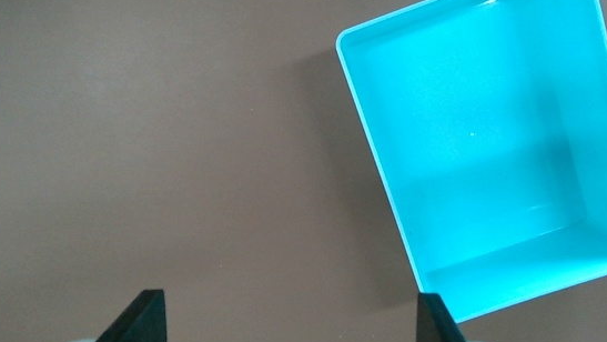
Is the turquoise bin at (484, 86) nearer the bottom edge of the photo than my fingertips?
no
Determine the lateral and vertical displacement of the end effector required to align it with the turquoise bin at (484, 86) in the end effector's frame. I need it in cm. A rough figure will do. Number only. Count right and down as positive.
+20, -9
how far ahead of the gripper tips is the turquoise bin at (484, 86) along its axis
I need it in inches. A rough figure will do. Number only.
14
